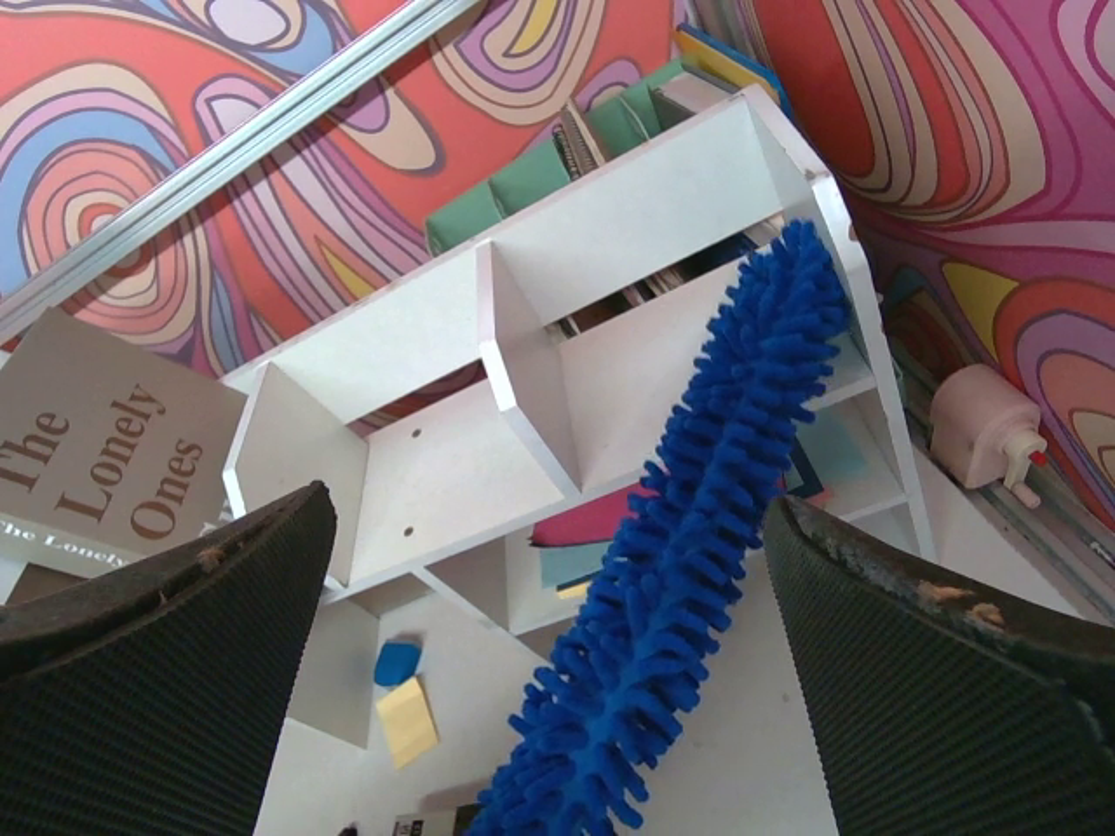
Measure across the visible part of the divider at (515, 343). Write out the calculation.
Actual size ≈ 17.1 cm
Endpoints: (480, 243), (568, 495)
Size in pixels = sqrt((568 - 480)^2 + (495 - 243)^2) = 267 px
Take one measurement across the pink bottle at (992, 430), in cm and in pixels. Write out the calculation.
Actual size ≈ 8.8 cm
Endpoints: (975, 486), (1008, 381)
Size in pixels = sqrt((1008 - 975)^2 + (486 - 381)^2) = 110 px
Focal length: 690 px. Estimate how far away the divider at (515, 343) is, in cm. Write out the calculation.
Depth = focal length * actual size / size in pixels = 690 * 17.1 / 267 = 44.2 cm
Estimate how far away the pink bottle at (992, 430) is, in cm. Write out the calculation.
Depth = focal length * actual size / size in pixels = 690 * 8.8 / 110 = 55.2 cm
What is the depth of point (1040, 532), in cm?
53.5
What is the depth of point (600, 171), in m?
0.43
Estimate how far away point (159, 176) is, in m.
0.67
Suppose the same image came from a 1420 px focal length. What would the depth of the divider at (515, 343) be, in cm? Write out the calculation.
Depth = focal length * actual size / size in pixels = 1420 * 17.1 / 267 = 90.9 cm
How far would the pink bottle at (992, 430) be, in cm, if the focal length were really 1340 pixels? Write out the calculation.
Depth = focal length * actual size / size in pixels = 1340 * 8.8 / 110 = 107.2 cm
